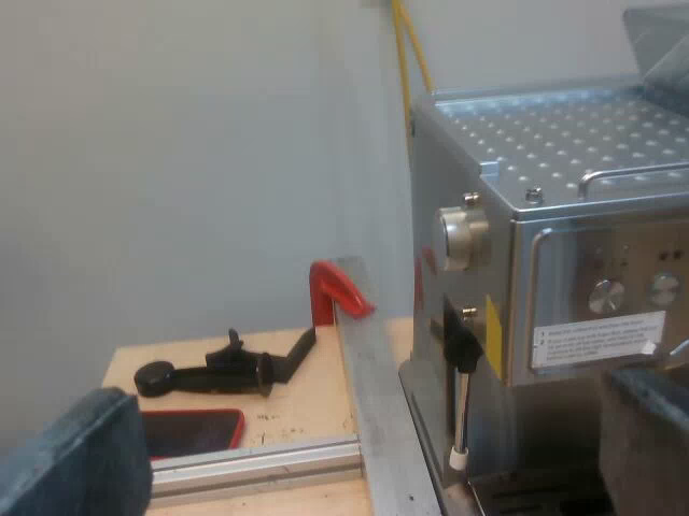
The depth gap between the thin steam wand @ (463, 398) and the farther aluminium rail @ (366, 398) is fifteen centimetres.
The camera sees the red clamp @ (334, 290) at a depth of seventy-seven centimetres.
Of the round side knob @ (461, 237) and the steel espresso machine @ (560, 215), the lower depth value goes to the steel espresso machine.
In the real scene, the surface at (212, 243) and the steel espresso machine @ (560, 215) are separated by seventy-six centimetres, point to point.
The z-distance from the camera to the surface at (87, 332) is one hundred three centimetres.
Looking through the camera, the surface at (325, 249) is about one hundred three centimetres away.
